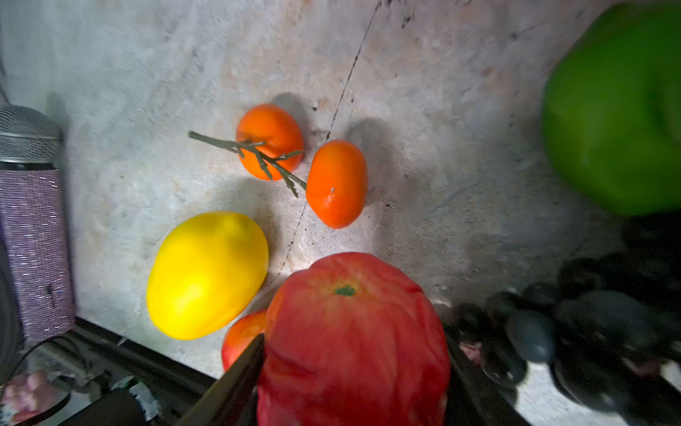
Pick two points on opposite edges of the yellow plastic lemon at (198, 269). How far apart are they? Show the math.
Real span ≈ 5.9 cm
Opposite edges: (163, 241), (245, 306)
Span in the image = sqrt((245 - 163)^2 + (306 - 241)^2) = 105 px
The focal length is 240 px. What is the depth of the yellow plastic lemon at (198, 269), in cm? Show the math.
Distance from the camera = focal length * real span / span in the image = 240 * 5.9 / 105 = 13.5 cm
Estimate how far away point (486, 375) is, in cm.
10.4
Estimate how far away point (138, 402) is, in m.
0.230
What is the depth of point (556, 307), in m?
0.093
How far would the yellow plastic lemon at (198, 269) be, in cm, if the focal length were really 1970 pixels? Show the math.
Distance from the camera = focal length * real span / span in the image = 1970 * 5.9 / 105 = 110.7 cm
